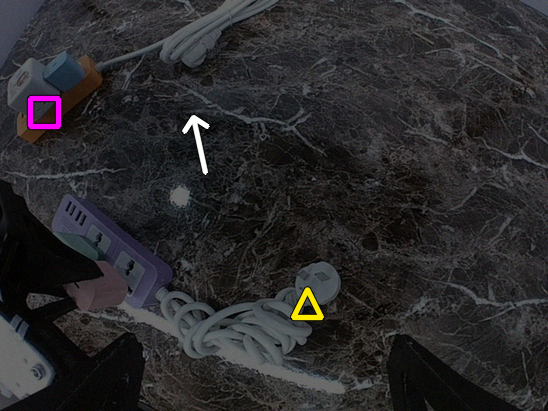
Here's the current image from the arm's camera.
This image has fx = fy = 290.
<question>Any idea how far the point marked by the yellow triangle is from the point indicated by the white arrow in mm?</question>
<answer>roughly 226 mm</answer>
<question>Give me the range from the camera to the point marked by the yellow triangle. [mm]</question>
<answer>roughly 211 mm</answer>
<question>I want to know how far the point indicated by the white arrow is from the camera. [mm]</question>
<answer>roughly 308 mm</answer>
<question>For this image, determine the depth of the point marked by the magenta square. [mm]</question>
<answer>roughly 312 mm</answer>
